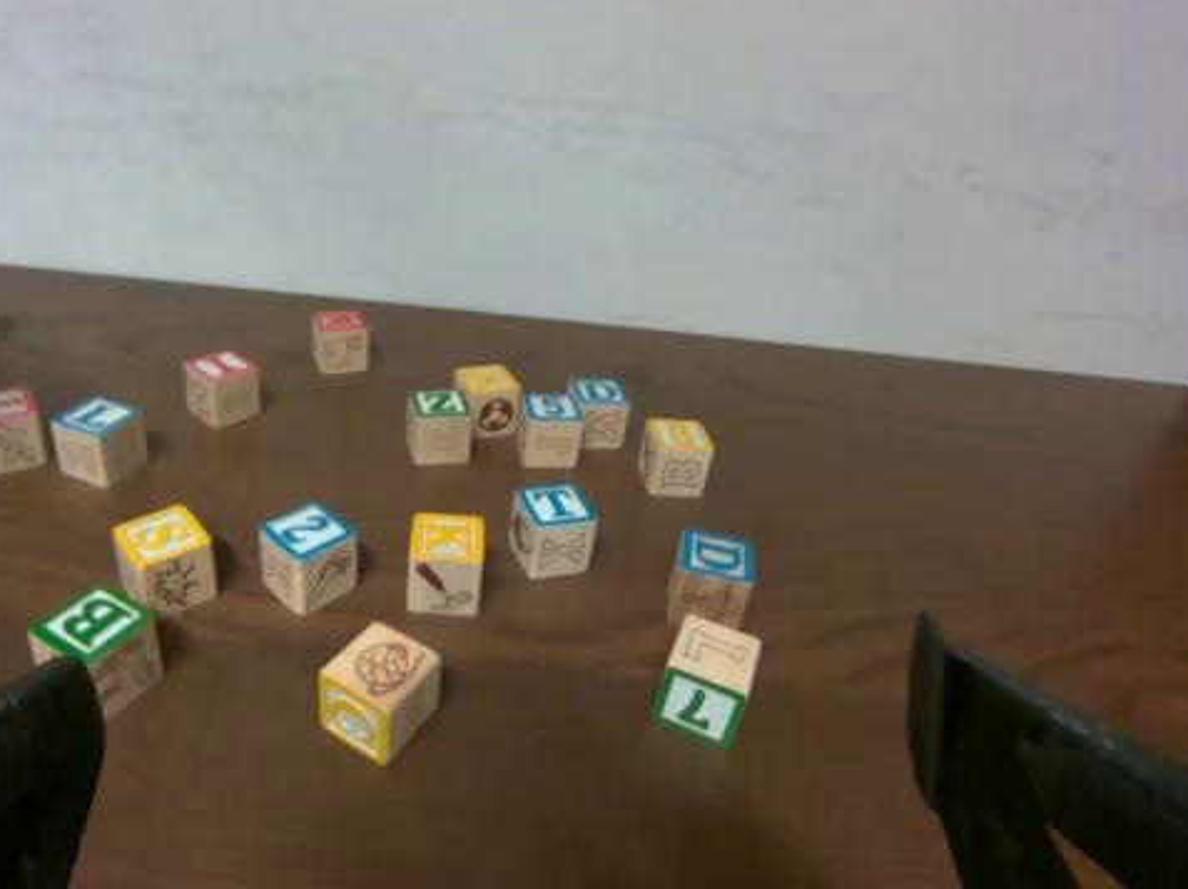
Q: need width of the wooden block at (382, 676)
(Unit: cm)
A: Around 3.7cm, I'd say.
Q: If you stretched a string from the wooden block at (382, 676) straight to the green block at (701, 705), how long would it be, in cm?
A: They're about 11.6cm apart.
